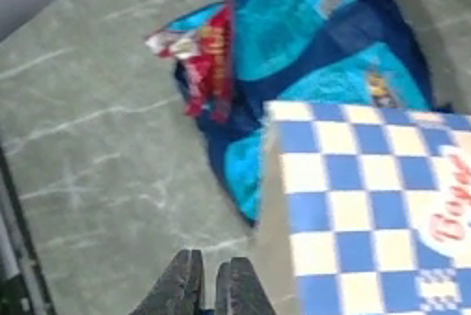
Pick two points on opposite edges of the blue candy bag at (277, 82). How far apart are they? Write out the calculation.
Actual span ≈ 16.5 cm
Opposite edges: (201, 131), (397, 5)
Span in the image = sqrt((397 - 201)^2 + (131 - 5)^2) = 233 px
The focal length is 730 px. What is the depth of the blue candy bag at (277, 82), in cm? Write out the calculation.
Distance from the camera = focal length * actual span / span in the image = 730 * 16.5 / 233 = 51.7 cm
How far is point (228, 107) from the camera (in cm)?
51.7
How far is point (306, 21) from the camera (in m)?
0.535
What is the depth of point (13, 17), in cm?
74.6
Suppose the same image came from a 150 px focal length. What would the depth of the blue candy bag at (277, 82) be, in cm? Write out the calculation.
Distance from the camera = focal length * actual span / span in the image = 150 * 16.5 / 233 = 10.6 cm
